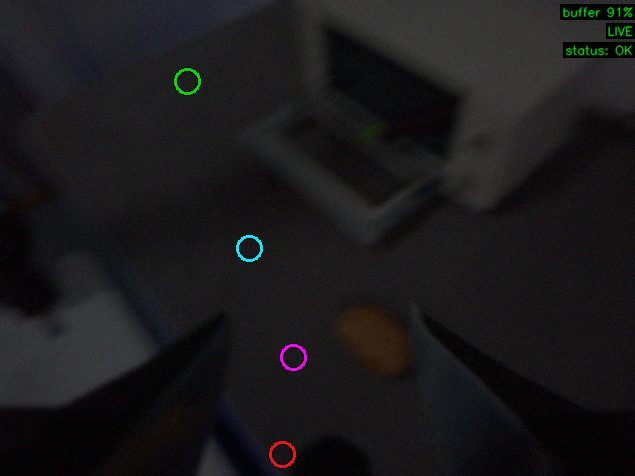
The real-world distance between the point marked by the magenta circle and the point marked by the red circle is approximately 10.5 centimetres.
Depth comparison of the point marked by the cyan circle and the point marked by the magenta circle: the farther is the point marked by the cyan circle.
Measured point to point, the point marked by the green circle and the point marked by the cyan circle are 40.6 centimetres apart.
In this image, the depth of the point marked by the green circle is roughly 84.4 centimetres.
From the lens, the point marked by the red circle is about 47.9 centimetres away.
